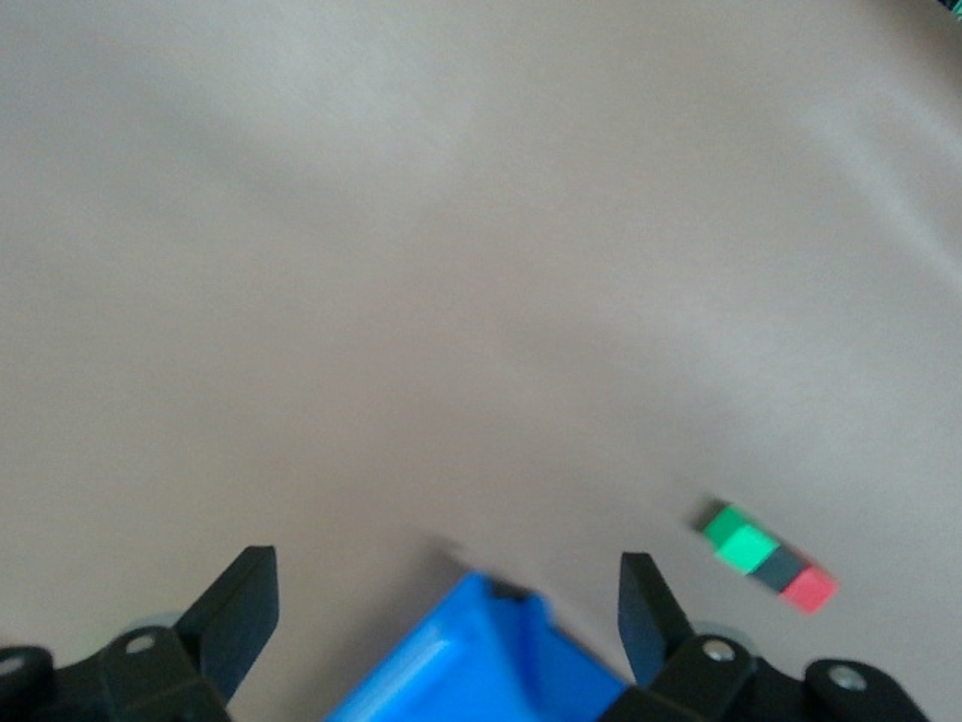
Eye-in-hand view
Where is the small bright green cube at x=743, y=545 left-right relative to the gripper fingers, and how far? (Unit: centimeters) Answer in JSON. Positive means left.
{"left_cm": -21.5}

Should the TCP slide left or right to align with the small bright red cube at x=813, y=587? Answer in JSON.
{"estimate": "right"}

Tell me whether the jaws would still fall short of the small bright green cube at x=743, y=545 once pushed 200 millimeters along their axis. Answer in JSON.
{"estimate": true}

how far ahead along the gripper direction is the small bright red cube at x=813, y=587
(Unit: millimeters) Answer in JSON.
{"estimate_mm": 281}

